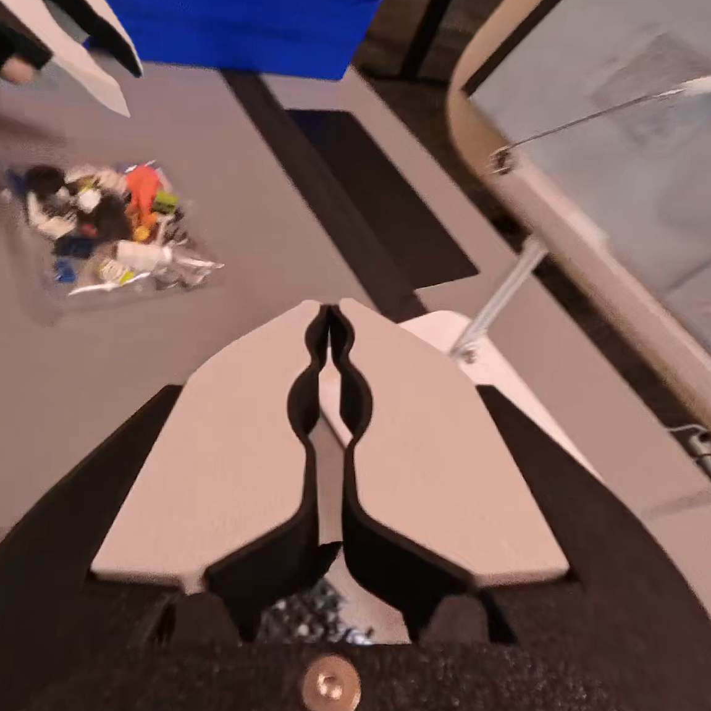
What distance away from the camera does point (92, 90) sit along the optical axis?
0.278 metres

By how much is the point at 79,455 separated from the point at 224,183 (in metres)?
0.258

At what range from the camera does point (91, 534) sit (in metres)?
0.068

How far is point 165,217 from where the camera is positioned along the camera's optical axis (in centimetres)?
34.8

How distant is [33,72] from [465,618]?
34.6cm

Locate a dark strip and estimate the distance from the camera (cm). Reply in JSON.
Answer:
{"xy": [354, 194], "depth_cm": 47.3}

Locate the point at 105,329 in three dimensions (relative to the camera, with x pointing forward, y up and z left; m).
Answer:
(0.296, 0.017, 0.155)

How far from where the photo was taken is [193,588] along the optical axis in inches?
2.47

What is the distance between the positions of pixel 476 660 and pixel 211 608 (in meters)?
0.030

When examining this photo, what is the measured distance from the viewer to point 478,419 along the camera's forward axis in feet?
0.294

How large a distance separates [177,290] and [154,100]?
0.748 feet

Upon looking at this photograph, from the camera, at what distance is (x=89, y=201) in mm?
327

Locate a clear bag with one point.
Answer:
(110, 236)

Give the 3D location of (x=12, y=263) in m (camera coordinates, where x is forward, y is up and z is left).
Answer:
(0.297, 0.059, 0.215)

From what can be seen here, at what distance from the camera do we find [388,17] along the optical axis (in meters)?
2.864

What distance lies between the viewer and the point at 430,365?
0.103 meters
